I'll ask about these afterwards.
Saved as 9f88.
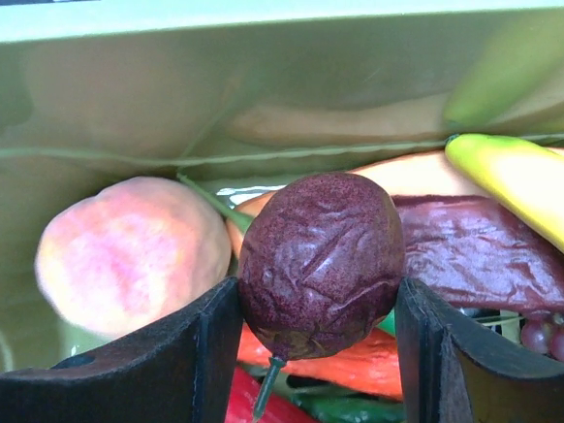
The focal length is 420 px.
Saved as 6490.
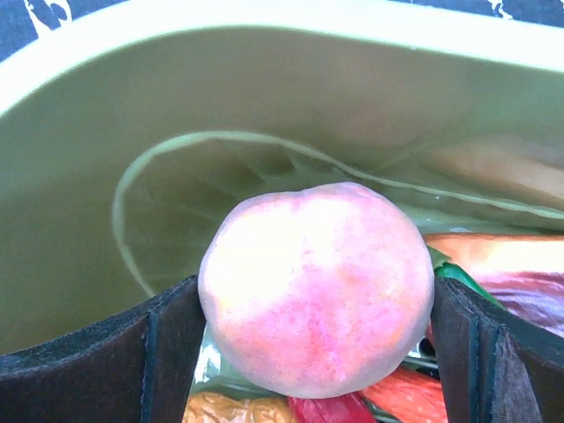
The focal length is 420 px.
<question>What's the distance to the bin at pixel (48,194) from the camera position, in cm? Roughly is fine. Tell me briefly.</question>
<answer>Roughly 10cm from the viewpoint.</answer>
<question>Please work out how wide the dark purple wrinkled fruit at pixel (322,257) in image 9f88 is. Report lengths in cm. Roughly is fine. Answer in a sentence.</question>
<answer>That'd be about 5cm.</answer>
